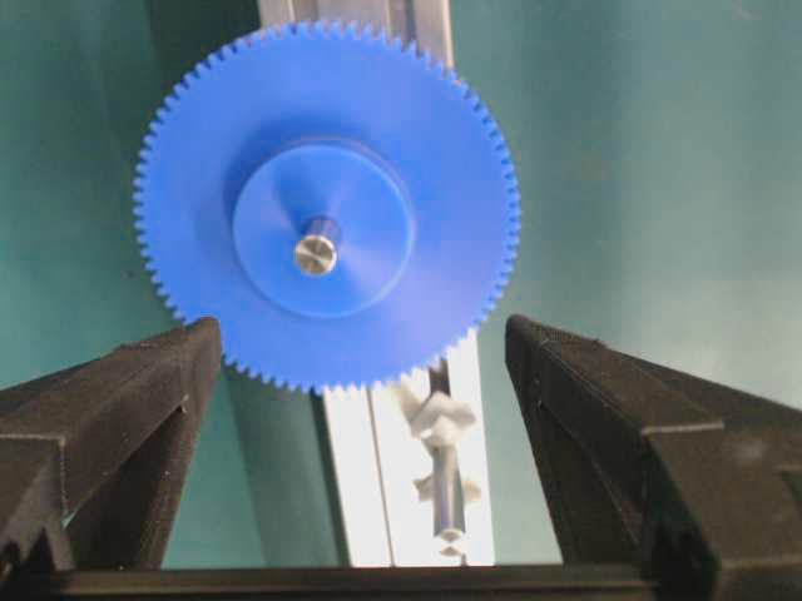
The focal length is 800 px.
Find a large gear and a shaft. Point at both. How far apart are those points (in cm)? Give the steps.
Large gear: at (327, 207), depth ~ 23.8 cm
Shaft: at (316, 254), depth ~ 22.7 cm
Difference in the image plane ~ 1.5 cm
Depth difference = 23.8 - 22.7 = 1.1 cm
Straight-line distance = sqrt(difference in the image plane**2 + depth difference**2) = sqrt(1.5**2 + 1.1**2) = 1.9 cm
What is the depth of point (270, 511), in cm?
35.9
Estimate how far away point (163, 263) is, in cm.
26.0
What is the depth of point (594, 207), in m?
0.30
